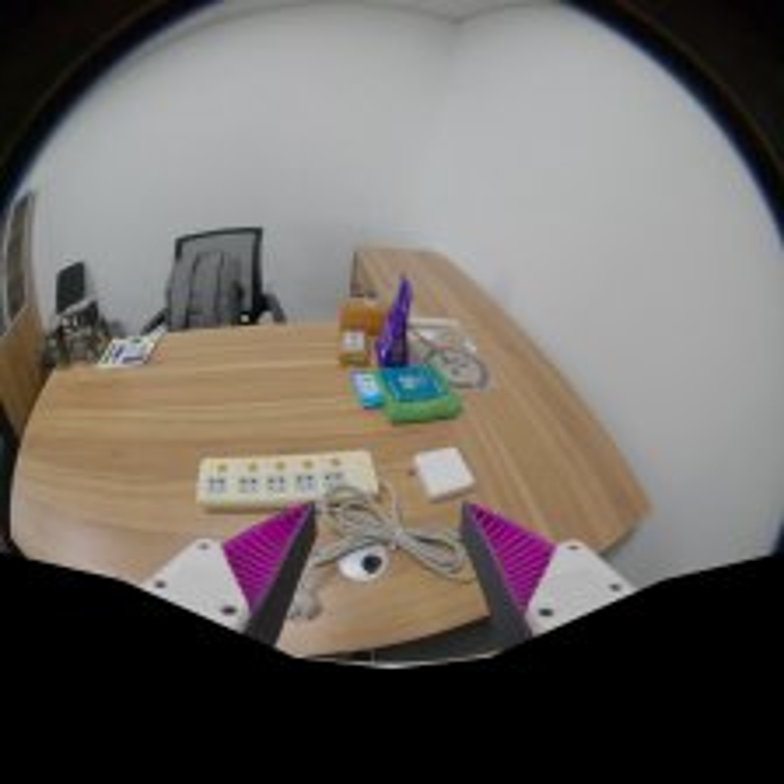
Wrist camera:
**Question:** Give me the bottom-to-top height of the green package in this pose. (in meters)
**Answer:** 0.028

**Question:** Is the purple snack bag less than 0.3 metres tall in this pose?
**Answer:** yes

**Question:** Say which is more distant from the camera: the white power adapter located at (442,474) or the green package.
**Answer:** green package

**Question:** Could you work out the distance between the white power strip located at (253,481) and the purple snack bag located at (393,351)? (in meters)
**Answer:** 0.390

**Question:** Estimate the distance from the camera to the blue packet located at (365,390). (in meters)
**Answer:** 0.589

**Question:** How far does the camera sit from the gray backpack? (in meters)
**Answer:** 0.949

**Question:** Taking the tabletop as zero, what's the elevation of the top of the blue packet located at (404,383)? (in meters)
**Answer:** 0.033

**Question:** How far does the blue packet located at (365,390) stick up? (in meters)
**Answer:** 0.022

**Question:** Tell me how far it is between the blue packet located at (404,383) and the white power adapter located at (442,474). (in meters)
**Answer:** 0.211

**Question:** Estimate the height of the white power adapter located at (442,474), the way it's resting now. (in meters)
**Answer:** 0.026

